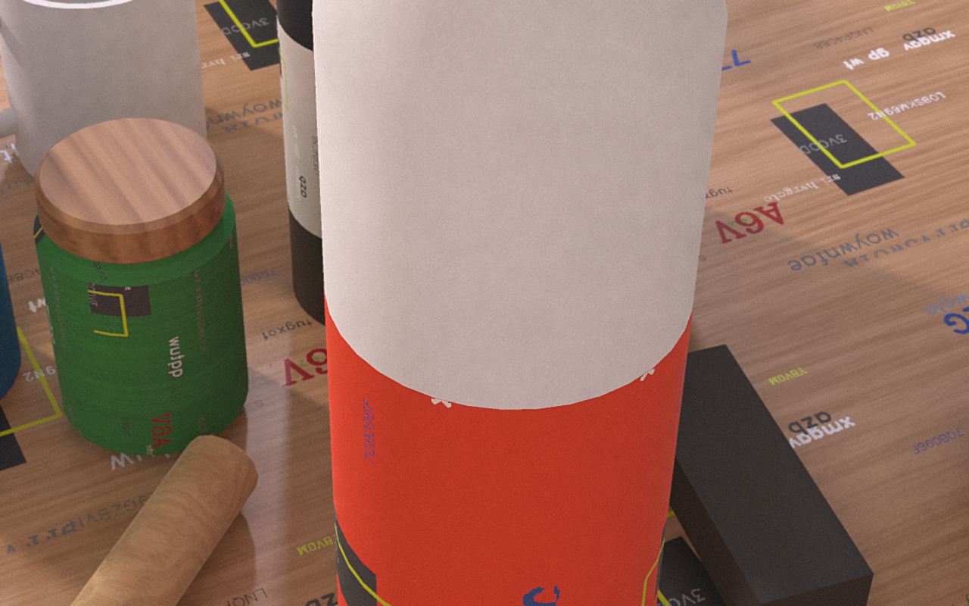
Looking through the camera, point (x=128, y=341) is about 591 millimetres away.
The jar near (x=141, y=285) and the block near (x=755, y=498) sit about 196 millimetres from each other.
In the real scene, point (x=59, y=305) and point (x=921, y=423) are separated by 285 millimetres, point to point.
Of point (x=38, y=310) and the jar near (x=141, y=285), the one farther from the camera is point (x=38, y=310).
